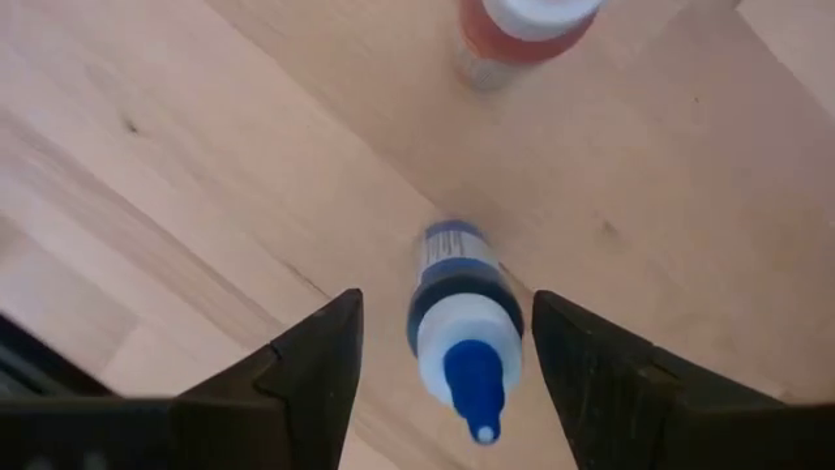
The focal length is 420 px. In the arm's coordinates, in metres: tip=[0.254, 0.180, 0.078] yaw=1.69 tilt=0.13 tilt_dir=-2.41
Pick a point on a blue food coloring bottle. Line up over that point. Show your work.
Blue food coloring bottle: pixel (462, 333)
Spot straight below the gripper: (456, 308)
Gap right in the image ~ 0.001 m
Gap up in the image ~ -0.002 m
Image right, in the arm's axes = (cos(yaw), sin(yaw)) = (cos(1.69), sin(1.69)) = (-0.119, 0.993)
Image up, in the arm's axes = (-sin(yaw), cos(yaw)) = (-0.993, -0.119)
Move = gap right * image right + gap up * image up = 0.001 * (-0.119, 0.993) + (-0.002) * (-0.993, -0.119) = (0.002, 0.001) m
Target = tip + move = (0.254, 0.180) + (0.002, 0.001) = (0.256, 0.181) m
Length of the move = sqrt(0.002**2 + 0.001**2) = 0.002 m
Already lined up (within 0.02 m)? 0.002 < 0.02, so yes
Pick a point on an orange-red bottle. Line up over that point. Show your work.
Orange-red bottle: pixel (523, 34)
Spot straight below the gripper: (456, 308)
Gap right in the image ~ 0.013 m
Gap up in the image ~ 0.065 m
Image right, in the arm's axes = (cos(yaw), sin(yaw)) = (cos(1.69), sin(1.69)) = (-0.119, 0.993)
Image up, in the arm's axes = (-sin(yaw), cos(yaw)) = (-0.993, -0.119)
Move = gap right * image right + gap up * image up = 0.013 * (-0.119, 0.993) + 0.065 * (-0.993, -0.119) = (-0.066, 0.005) m
Target = tip + move = (0.254, 0.180) + (-0.066, 0.005) = (0.188, 0.185) m
Length of the move = sqrt((-0.066)**2 + 0.005**2) = 0.066 m
Already lined up (within 0.02 m)? 0.066 >= 0.02, so no
